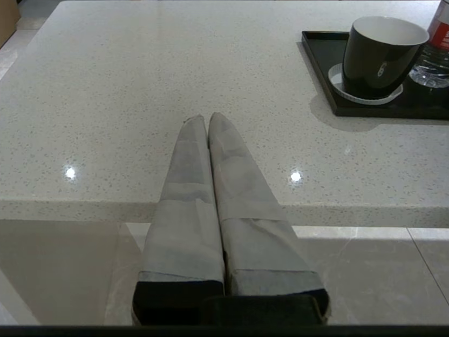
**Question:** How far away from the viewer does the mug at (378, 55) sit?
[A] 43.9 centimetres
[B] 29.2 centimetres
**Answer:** [A]

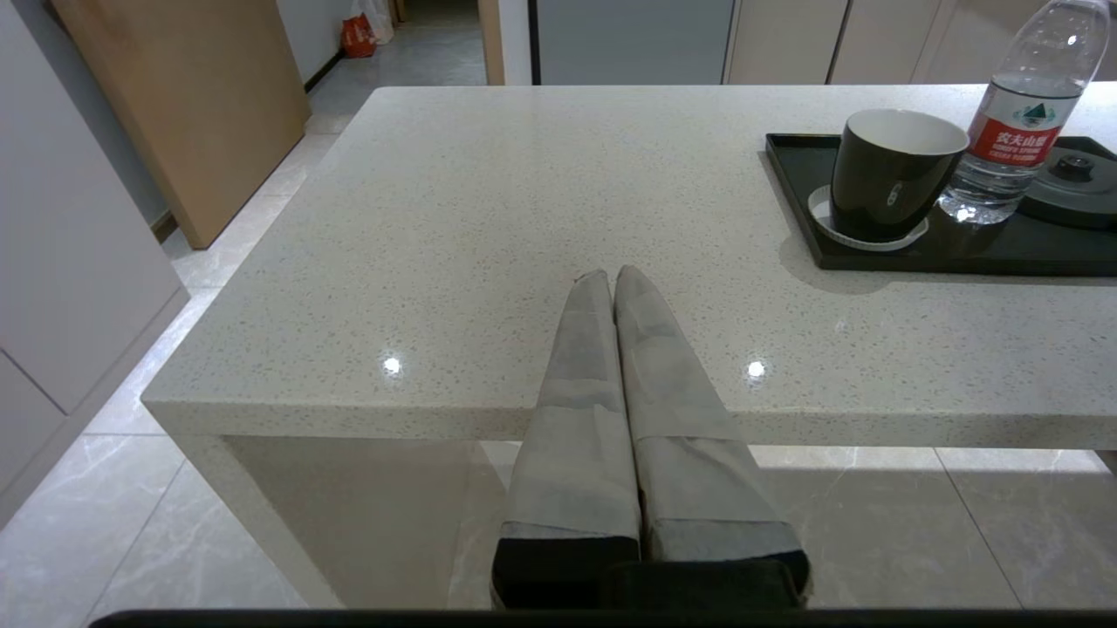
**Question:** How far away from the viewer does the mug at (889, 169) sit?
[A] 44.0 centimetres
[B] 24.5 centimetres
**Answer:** [A]

